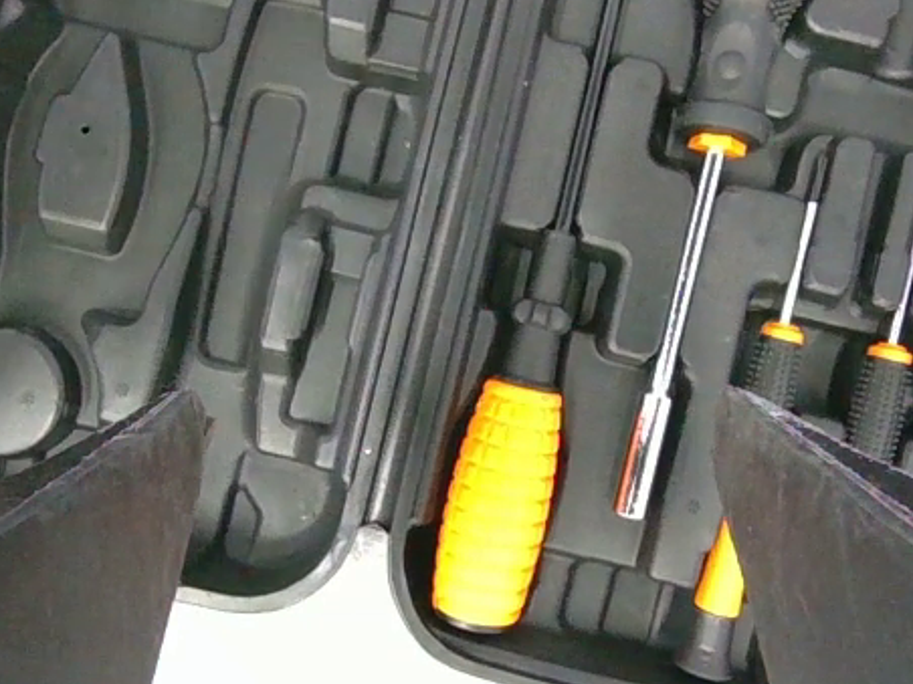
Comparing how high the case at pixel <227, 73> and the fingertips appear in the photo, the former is higher.
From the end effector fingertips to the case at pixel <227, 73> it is 5.7 in.
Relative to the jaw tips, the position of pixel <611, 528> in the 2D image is lower.
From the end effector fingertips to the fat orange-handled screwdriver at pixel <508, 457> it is 3.0 in.
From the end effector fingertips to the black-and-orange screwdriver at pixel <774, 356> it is 4.5 in.
